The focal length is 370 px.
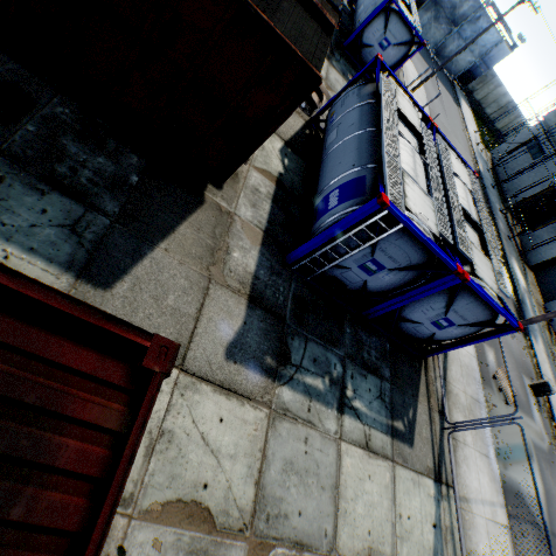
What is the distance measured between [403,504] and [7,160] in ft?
33.9

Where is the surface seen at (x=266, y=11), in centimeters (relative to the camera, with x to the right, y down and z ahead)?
(-16, -412, 575)

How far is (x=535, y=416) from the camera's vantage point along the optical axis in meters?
16.9

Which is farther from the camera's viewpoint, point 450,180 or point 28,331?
point 450,180

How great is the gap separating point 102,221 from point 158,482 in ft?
14.0

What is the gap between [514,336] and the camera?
1944 centimetres

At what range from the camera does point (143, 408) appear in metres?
2.79

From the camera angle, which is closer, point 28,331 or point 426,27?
point 28,331

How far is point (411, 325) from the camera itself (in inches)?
412

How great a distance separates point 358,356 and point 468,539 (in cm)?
560

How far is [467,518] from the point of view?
9.99m

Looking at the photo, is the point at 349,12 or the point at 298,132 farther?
the point at 349,12

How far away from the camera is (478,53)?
38.2 metres

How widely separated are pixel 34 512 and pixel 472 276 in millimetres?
9602

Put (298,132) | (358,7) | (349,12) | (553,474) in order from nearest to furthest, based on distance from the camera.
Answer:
1. (298,132)
2. (553,474)
3. (358,7)
4. (349,12)

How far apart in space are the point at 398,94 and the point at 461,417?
10413 millimetres

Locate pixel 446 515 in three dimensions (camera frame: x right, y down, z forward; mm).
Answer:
(4322, 6067, 9439)

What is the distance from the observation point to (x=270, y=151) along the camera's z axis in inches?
425

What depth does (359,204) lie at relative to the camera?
8.06 meters

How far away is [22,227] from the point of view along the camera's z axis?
5656mm

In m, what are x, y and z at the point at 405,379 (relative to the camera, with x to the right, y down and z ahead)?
(3.71, 2.92, 10.71)

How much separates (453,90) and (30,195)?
43.9m

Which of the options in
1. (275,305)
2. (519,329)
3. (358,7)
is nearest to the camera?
(275,305)
